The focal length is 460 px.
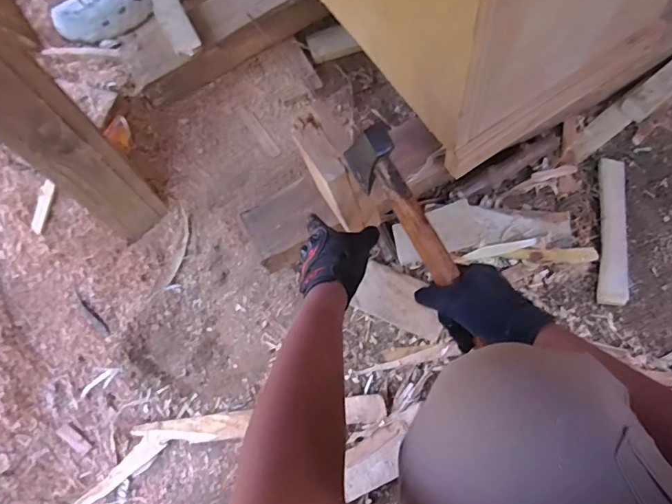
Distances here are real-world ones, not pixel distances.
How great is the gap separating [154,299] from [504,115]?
0.78 m

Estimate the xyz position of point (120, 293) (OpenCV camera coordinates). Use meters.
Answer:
(-0.442, 0.095, 1.029)

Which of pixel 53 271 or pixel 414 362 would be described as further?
pixel 53 271

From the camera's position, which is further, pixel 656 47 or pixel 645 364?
pixel 656 47

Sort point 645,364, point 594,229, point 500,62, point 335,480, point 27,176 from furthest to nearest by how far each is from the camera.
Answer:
point 27,176 → point 594,229 → point 645,364 → point 500,62 → point 335,480

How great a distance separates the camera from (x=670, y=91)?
0.84 meters

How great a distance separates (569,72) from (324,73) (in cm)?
51.0

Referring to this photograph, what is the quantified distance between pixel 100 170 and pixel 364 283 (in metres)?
0.49

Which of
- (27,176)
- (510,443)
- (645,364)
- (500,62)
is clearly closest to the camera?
(510,443)

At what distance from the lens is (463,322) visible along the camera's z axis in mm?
491

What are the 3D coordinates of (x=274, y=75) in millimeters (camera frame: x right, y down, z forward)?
(-120, -361, 1031)

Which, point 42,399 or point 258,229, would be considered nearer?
point 258,229

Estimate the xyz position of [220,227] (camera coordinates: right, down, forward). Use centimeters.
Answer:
(-22.4, -4.3, 97.3)

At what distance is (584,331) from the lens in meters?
0.73

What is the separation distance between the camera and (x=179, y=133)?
1.02 meters

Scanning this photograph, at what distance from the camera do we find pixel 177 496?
92.1cm

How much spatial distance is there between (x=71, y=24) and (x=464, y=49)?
92.9cm

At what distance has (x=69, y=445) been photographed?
101.0 cm

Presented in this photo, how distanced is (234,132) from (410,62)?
43.5cm

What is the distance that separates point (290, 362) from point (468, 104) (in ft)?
1.51

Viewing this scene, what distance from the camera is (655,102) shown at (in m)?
0.85

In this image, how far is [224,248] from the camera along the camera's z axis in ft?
3.15

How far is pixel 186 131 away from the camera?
1026mm
